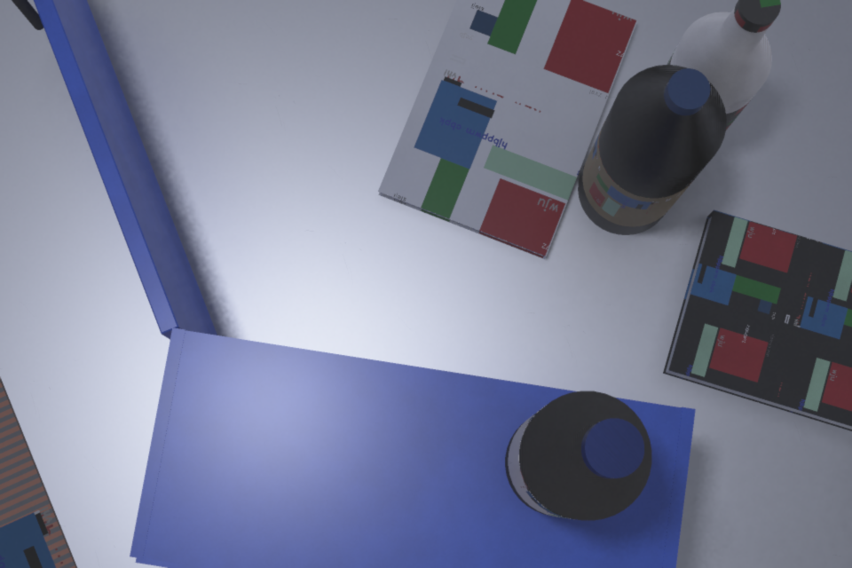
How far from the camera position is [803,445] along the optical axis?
3.970 ft

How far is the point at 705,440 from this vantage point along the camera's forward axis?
1.211 meters

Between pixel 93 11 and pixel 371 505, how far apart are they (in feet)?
1.954

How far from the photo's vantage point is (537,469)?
30.23 inches

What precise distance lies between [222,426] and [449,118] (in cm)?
41.2

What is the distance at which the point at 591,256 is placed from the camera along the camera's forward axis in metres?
1.238

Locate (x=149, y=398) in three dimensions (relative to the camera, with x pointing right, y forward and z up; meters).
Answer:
(-0.253, 1.217, -0.105)

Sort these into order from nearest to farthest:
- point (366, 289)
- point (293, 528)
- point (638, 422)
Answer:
point (638, 422) → point (293, 528) → point (366, 289)

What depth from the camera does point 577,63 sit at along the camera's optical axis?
4.106ft

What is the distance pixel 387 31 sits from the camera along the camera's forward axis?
1273 mm

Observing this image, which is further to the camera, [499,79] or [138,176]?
[499,79]

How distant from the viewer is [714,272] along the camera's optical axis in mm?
1204

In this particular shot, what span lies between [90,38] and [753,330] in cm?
64.5

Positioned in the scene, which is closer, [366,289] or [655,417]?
[655,417]

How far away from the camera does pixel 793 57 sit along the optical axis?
1268 millimetres

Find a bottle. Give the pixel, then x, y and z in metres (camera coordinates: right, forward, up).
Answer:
(579, 457), at (0.081, 0.699, -0.091)

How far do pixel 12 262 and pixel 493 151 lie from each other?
45.8cm

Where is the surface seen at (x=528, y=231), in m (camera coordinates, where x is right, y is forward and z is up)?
(0.094, 1.226, 0.049)
